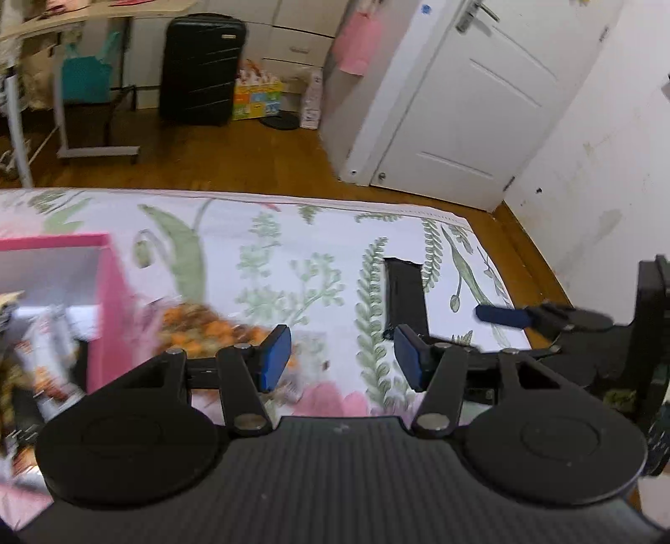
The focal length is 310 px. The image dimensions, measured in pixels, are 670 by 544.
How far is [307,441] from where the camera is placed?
2.10 inches

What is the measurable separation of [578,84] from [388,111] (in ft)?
3.610

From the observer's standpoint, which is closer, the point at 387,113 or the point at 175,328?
the point at 175,328

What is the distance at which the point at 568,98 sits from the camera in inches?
44.57

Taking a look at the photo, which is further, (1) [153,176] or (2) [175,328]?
(1) [153,176]

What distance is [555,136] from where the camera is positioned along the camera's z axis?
1281mm

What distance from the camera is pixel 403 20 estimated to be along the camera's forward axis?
0.883 metres

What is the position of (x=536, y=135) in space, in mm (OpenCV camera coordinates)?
(1035, -651, 1312)

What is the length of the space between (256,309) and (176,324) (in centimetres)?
9.4

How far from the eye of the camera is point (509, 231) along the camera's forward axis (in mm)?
1608

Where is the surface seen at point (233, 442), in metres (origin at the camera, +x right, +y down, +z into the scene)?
(-0.021, 0.037, 0.052)

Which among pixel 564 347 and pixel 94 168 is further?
pixel 94 168

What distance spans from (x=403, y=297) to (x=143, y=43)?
1570mm

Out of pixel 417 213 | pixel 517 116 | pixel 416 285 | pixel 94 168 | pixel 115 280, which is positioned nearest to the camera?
pixel 115 280

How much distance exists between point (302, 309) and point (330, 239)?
12.2 centimetres

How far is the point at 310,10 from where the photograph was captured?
119.0 cm

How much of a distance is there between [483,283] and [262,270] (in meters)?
0.348

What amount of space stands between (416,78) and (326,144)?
0.602m

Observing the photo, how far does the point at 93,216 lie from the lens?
322mm

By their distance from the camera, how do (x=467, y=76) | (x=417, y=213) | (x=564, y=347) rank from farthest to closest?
(x=467, y=76)
(x=417, y=213)
(x=564, y=347)

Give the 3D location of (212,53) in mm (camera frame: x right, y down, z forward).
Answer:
(-534, -870, 1036)

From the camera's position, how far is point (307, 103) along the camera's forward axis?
4.951ft

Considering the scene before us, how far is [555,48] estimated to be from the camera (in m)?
0.917
